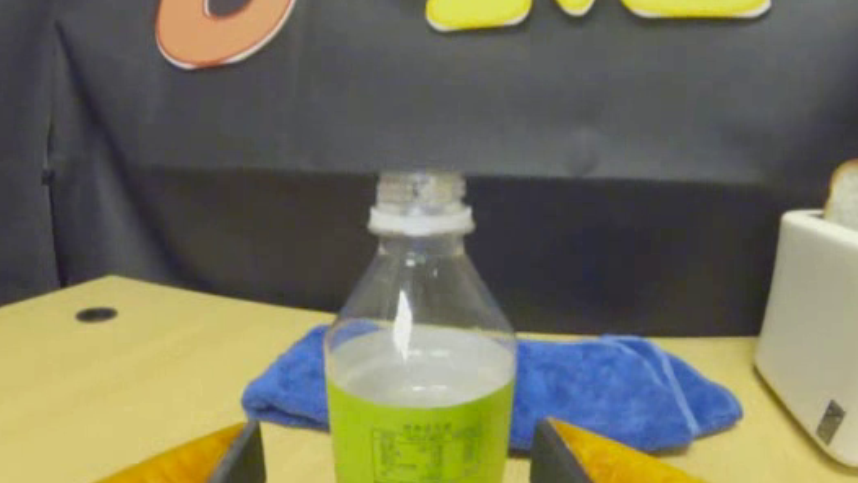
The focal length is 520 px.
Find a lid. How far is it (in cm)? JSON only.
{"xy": [418, 208], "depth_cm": 16.1}
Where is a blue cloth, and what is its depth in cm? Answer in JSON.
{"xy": [605, 382], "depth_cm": 36.8}
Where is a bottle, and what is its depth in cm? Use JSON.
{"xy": [418, 333], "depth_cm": 14.8}
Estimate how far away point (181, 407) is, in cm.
37.0
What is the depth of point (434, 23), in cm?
51.4
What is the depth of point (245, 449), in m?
0.125
